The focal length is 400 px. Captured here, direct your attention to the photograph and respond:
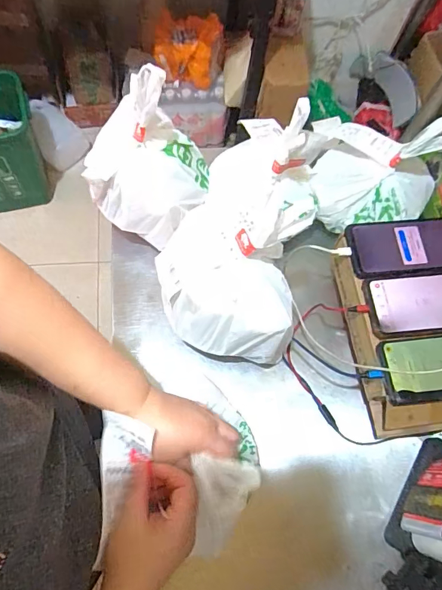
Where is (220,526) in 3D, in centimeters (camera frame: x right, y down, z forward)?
(-0.1, 26.4, 43.3)

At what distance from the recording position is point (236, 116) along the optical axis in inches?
56.77

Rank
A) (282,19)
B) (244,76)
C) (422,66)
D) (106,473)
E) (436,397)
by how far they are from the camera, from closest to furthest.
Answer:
(106,473) < (436,397) < (282,19) < (244,76) < (422,66)

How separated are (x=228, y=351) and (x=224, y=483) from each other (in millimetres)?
185

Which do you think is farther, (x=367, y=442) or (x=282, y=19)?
(x=282, y=19)

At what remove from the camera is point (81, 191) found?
1.591m

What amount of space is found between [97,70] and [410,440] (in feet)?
5.276

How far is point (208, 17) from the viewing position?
1329 millimetres

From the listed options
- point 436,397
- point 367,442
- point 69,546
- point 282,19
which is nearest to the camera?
point 69,546

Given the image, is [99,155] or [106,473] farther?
[99,155]

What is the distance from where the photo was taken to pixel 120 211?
56.6cm

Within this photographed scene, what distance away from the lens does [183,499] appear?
351 millimetres

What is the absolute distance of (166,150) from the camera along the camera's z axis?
21.64 inches

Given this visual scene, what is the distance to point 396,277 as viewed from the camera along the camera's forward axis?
0.520m

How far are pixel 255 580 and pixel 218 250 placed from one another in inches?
15.79

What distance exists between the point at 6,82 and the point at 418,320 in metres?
1.397

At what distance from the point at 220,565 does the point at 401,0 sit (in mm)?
1558

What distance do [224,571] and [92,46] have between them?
1.700 meters

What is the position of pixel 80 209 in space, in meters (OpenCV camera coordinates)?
(-0.563, -0.336, 1.612)

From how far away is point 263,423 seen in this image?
549mm

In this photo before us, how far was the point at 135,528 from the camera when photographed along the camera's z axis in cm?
33.5

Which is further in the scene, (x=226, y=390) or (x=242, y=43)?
(x=242, y=43)

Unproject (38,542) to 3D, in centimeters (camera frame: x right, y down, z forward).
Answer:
(-11.9, 16.2, 24.3)
